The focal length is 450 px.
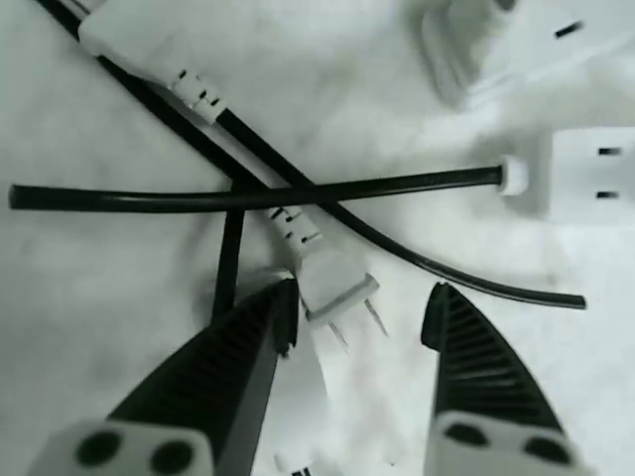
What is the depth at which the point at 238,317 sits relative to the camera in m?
0.11

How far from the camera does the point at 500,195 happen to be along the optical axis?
0.465 feet

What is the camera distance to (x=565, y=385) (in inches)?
5.91

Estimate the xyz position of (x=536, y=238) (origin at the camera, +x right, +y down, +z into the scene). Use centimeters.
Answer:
(6.7, 0.0, 14.4)

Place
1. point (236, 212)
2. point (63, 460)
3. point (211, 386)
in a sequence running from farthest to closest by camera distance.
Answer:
point (236, 212) → point (211, 386) → point (63, 460)

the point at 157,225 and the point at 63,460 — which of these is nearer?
the point at 63,460

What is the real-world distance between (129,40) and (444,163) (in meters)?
0.10

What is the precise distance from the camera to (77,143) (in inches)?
5.14

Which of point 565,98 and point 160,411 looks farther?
point 565,98

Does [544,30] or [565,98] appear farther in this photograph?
[565,98]

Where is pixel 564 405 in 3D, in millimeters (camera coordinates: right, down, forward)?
(80, 56, 151)

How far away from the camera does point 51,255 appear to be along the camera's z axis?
133 mm

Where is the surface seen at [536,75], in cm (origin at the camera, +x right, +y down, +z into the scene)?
(5.3, -4.1, 11.5)

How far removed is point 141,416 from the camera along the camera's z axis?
0.08m

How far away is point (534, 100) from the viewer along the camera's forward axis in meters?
0.14

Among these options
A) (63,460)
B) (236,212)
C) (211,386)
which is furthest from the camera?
(236,212)

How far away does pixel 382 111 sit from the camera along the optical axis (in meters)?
0.14

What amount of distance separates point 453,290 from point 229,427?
6.9 centimetres

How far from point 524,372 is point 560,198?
5.8 cm

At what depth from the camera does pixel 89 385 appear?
13.8 cm

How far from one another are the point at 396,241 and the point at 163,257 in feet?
0.23

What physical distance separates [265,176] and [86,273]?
61mm

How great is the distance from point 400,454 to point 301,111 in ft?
0.38
